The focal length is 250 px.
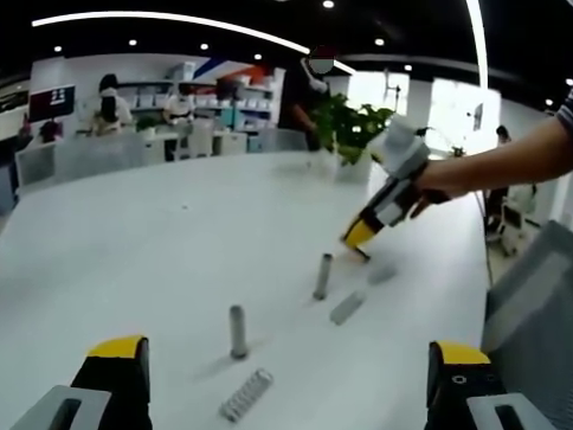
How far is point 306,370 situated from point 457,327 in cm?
20.1

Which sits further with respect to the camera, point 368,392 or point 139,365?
point 368,392

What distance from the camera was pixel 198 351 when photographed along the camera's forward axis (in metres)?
0.200

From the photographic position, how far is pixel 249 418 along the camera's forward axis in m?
0.142

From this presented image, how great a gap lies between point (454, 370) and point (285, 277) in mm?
269

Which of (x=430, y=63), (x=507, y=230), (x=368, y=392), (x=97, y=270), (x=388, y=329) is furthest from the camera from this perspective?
(x=430, y=63)

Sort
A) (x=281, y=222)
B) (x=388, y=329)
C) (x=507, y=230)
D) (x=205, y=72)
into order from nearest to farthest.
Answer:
1. (x=388, y=329)
2. (x=281, y=222)
3. (x=507, y=230)
4. (x=205, y=72)

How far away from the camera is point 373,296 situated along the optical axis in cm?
29.6

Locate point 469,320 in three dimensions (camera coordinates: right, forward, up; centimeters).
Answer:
(24.2, 24.5, -13.7)

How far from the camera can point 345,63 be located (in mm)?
5082

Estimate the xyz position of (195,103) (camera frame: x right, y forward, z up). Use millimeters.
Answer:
(-1637, 4007, 2018)

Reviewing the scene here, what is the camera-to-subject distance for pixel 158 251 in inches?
13.93

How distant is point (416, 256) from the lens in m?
0.405

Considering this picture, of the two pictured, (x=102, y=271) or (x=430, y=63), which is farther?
(x=430, y=63)

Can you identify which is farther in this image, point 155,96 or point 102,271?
point 155,96

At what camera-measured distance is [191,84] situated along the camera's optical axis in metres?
4.269

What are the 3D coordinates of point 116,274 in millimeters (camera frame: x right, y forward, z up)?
(-238, 285, -79)

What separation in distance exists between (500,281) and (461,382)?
38.0 centimetres

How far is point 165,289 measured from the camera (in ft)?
0.904

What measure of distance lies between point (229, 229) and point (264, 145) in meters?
1.125

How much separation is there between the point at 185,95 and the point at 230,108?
1224mm

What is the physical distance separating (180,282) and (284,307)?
0.137 metres

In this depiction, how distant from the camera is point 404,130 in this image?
28.6cm
